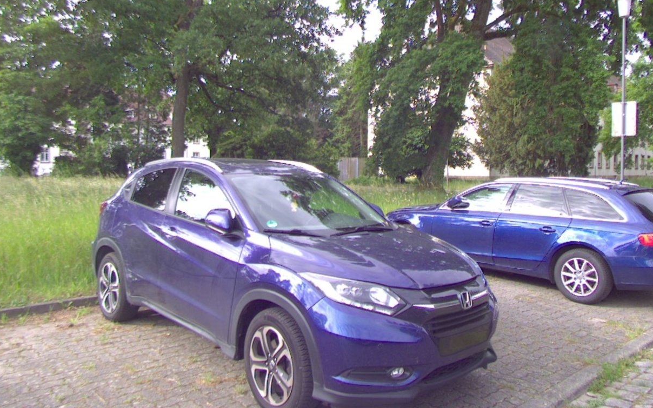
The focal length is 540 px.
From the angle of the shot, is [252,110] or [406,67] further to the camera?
[252,110]

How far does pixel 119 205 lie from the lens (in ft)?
17.1

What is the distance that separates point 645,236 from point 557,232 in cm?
103

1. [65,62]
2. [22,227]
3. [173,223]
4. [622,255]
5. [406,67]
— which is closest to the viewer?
[173,223]

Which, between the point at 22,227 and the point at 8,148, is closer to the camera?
the point at 22,227

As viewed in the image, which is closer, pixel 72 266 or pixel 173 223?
pixel 173 223

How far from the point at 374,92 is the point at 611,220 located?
2153cm

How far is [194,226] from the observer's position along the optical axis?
417 cm

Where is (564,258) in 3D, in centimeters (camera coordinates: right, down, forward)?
(293, 63, 672)

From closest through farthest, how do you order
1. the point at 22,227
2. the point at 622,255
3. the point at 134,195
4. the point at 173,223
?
the point at 173,223
the point at 134,195
the point at 622,255
the point at 22,227

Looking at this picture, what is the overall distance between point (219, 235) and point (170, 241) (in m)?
0.67

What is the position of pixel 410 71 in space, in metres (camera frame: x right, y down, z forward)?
(3.63, -5.57, 23.15)

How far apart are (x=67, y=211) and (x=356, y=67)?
86.5 feet

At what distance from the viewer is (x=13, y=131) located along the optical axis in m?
41.0

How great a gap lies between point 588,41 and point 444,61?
5531 mm

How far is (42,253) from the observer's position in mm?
6353

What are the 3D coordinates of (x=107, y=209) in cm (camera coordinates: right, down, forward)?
(-223, 6, 543)

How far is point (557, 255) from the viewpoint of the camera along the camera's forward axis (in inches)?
270

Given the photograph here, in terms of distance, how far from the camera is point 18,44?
41.3 metres

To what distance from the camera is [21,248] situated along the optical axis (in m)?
6.17

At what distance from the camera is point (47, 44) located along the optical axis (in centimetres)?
2092

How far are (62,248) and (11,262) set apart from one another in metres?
0.55

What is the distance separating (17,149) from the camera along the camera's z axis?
42063 mm
